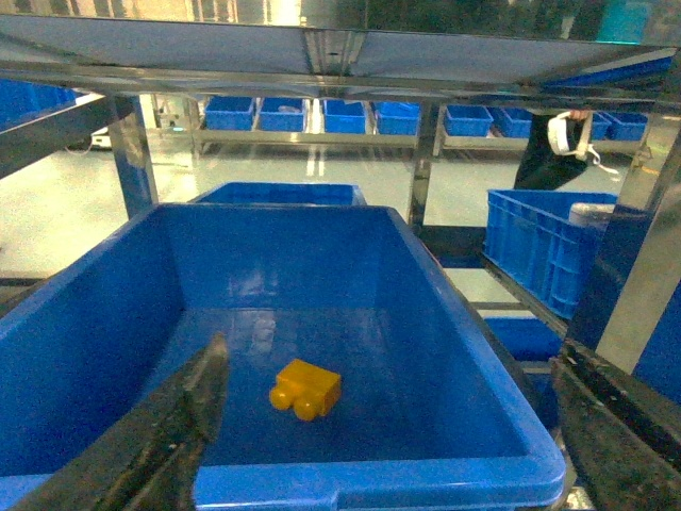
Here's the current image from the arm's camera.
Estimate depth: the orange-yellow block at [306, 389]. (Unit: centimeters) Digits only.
46.5
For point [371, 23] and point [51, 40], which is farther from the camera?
point [51, 40]
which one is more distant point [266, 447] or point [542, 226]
point [542, 226]
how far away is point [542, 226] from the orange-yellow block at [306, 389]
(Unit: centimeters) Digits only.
57.3
